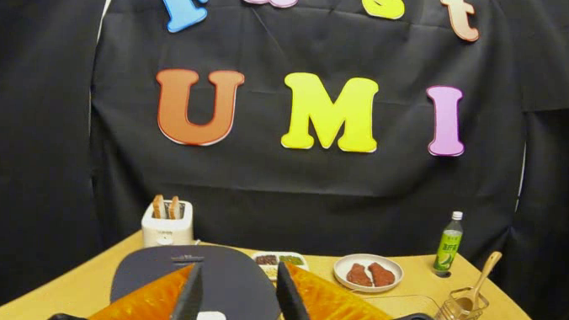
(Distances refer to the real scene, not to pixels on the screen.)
Going straight from the spot at pixel <276, 11> to the spot at pixel <471, 221> covers 121.2 centimeters.
Going straight from the spot at pixel <303, 205> to the spot at pixel <76, 104> covers 95.9 centimeters.
Going straight from the spot at pixel <319, 232> to the spot at pixel <318, 259> covers 17.9 centimeters.
From the look of it, the spot at pixel <471, 221> is 87.9 centimeters from the camera.
The distance between the lens and the spot at pixel <276, 11> is 87.5 centimeters.
